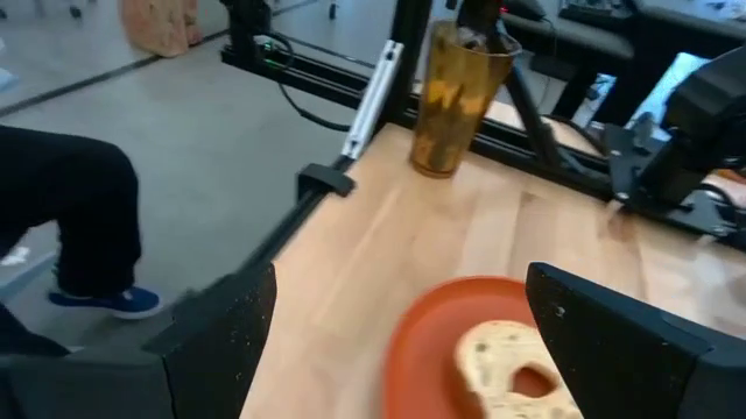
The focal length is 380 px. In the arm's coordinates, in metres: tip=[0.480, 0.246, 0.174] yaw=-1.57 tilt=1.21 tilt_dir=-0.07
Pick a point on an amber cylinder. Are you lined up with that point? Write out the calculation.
Amber cylinder: at (457, 98)
Spot straight below the gripper: below the picture
Error right in the picture: about 0.092 m
Error up in the picture: about 0.301 m
Picture right, in the arm's axes = (cos(yaw), sin(yaw)) = (cos(-1.57), sin(-1.57)) = (0.001, -1.000)
Picture up, in the arm's axes = (-sin(yaw), cos(yaw)) = (1.000, 0.001)
Move = error right * picture right + error up * picture up = 0.092 * (0.001, -1.000) + 0.301 * (1.000, 0.001) = (0.301, -0.092) m
Goal = tip + move = (0.480, 0.246) + (0.301, -0.092) = (0.781, 0.154) m
Distance to move = sqrt(0.301^2 + (-0.092)^2) = 0.315 m
Lined up (within 0.02 m)? 0.315 >= 0.02, so no
